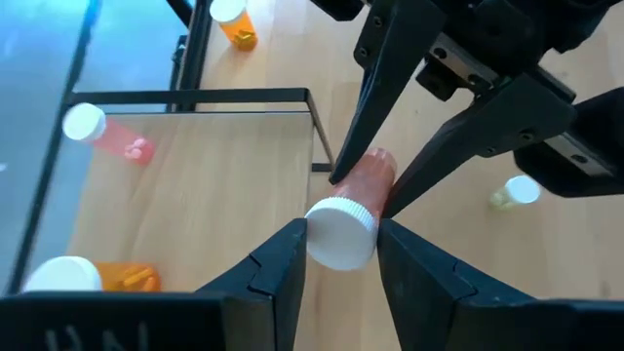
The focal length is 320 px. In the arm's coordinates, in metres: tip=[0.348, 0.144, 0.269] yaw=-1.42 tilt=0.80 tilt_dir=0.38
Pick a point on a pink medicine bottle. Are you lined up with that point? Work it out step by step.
Pink medicine bottle: at (348, 211)
Spot straight below the gripper: (345, 235)
Gap right in the picture: about 0.001 m
Gap up in the picture: about 0.008 m
Picture right, in the arm's axes = (cos(yaw), sin(yaw)) = (cos(-1.42), sin(-1.42)) = (0.150, -0.989)
Picture up, in the arm's axes = (-sin(yaw), cos(yaw)) = (0.989, 0.150)
Move = gap right * picture right + gap up * picture up = 0.001 * (0.150, -0.989) + 0.008 * (0.989, 0.150) = (0.008, 0.000) m
Target = tip + move = (0.348, 0.144) + (0.008, 0.000) = (0.356, 0.144) m
Distance to move = sqrt(0.008^2 + 0.000^2) = 0.008 m
Lined up (within 0.02 m)? 0.008 < 0.02, so yes
